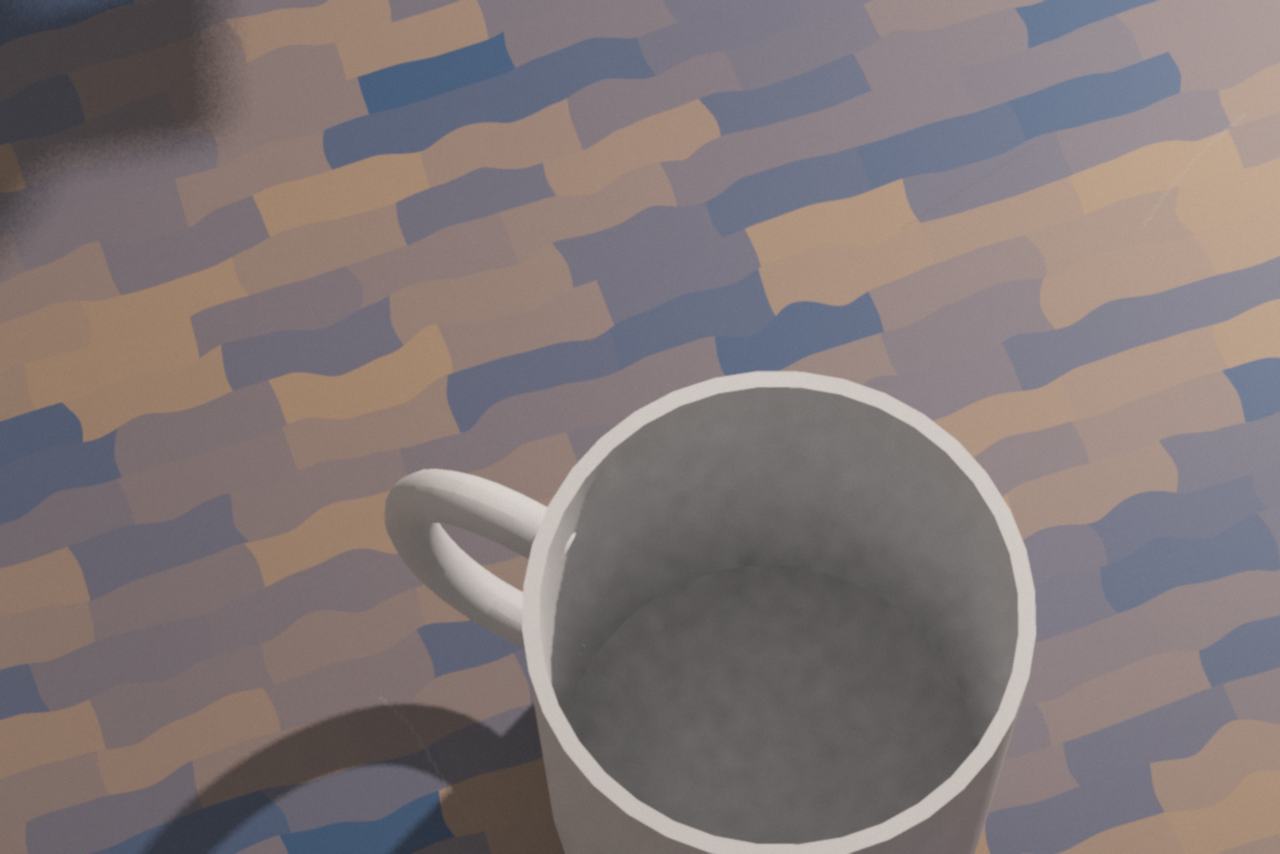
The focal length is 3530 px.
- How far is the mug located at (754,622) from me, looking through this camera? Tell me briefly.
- Depth: 72 cm.
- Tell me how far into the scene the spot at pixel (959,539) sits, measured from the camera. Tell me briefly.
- It's roughly 65 cm from the lens.
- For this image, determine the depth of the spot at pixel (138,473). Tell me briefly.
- The spot at pixel (138,473) sits about 74 cm away.
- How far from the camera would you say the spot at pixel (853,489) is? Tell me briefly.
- 67 cm, roughly.
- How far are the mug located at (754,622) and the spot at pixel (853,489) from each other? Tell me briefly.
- Just about 6 cm.
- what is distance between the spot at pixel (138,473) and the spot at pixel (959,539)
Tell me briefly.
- That's roughly 19 cm.
